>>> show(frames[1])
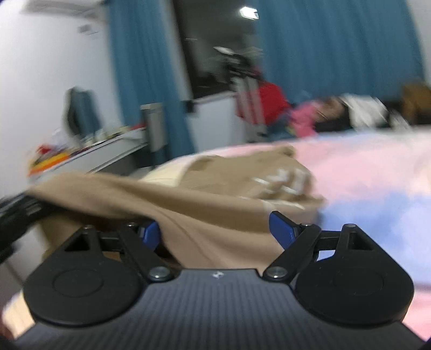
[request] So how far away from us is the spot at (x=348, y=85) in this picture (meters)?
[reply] 1.25 m
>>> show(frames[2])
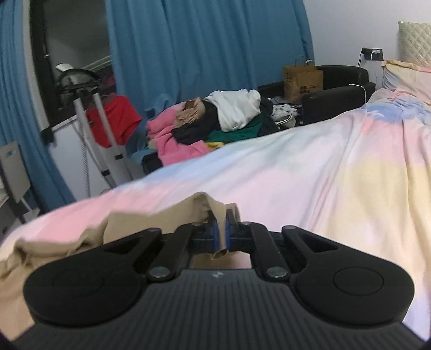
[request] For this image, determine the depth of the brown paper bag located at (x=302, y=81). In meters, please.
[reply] 1.26 m
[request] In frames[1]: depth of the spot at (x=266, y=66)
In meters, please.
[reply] 1.37 m
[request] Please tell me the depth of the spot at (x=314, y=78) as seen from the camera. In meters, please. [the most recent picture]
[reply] 1.25 m
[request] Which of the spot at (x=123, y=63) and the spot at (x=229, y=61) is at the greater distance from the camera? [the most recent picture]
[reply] the spot at (x=229, y=61)
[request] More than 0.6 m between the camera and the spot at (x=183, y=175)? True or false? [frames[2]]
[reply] false
